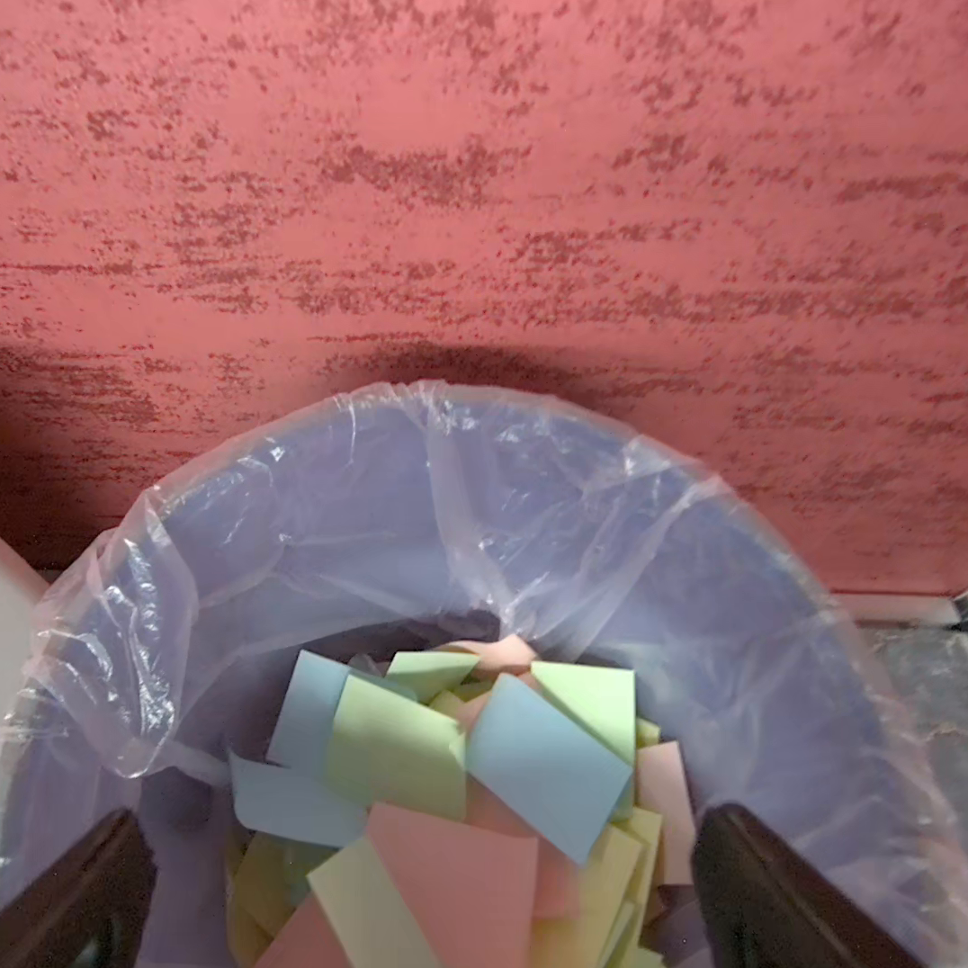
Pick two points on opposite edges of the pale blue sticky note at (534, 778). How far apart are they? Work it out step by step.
Physical size ~ 4.8 cm
Edge pixels: (511, 808), (578, 724)
Size in the image = sqrt((578 - 511)**2 + (808 - 724)**2) = 107 px
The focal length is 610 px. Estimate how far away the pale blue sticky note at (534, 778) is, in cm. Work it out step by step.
Depth = focal length * physical size / size in the image = 610 * 4.8 / 107 = 27.4 cm
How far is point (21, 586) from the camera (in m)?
0.334
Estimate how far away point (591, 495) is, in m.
0.233
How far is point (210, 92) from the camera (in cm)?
22.4
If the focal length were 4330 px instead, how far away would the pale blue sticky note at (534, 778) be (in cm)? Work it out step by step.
Depth = focal length * physical size / size in the image = 4330 * 4.8 / 107 = 194.2 cm
